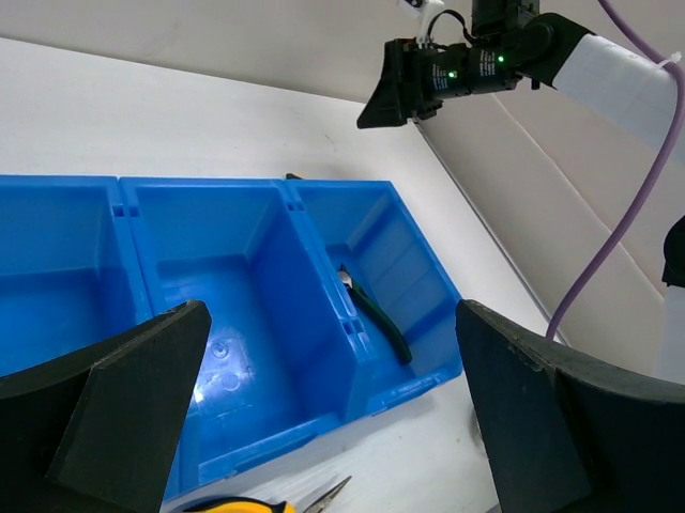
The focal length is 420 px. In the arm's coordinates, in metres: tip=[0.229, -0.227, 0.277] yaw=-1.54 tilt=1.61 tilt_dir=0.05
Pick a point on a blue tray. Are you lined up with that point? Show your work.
Blue tray: pixel (317, 280)
Going straight down, the gripper lands at: (199, 465)
Gap right in the picture ≈ 0.061 m
Gap up in the picture ≈ 0.150 m
Picture right, in the arm's axes = (cos(yaw), sin(yaw)) = (cos(-1.54), sin(-1.54)) = (0.031, -1.000)
Picture up, in the arm's axes = (-sin(yaw), cos(yaw)) = (1.000, 0.031)
Move = gap right × picture right + gap up × picture up = 0.061 × (0.031, -1.000) + 0.150 × (1.000, 0.031) = (0.152, -0.056) m
Target = tip + move = (0.229, -0.227) + (0.152, -0.056) = (0.381, -0.283) m
Length of the move = √(0.152² + (-0.056)²) = 0.162 m
Lined up (within 0.02 m)? 0.162 ≥ 0.02, so no
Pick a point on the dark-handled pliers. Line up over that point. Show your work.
Dark-handled pliers: pixel (379, 317)
Going straight down, the gripper lands at: (199, 465)
Gap right in the picture ≈ 0.182 m
Gap up in the picture ≈ 0.201 m
Picture right, in the arm's axes = (cos(yaw), sin(yaw)) = (cos(-1.54), sin(-1.54)) = (0.031, -1.000)
Picture up, in the arm's axes = (-sin(yaw), cos(yaw)) = (1.000, 0.031)
Move = gap right × picture right + gap up × picture up = 0.182 × (0.031, -1.000) + 0.201 × (1.000, 0.031) = (0.207, -0.176) m
Target = tip + move = (0.229, -0.227) + (0.207, -0.176) = (0.436, -0.403) m
Length of the move = √(0.207² + (-0.176)²) = 0.272 m
Lined up to begin with (within 0.02 m)? 0.272 ≥ 0.02, so no
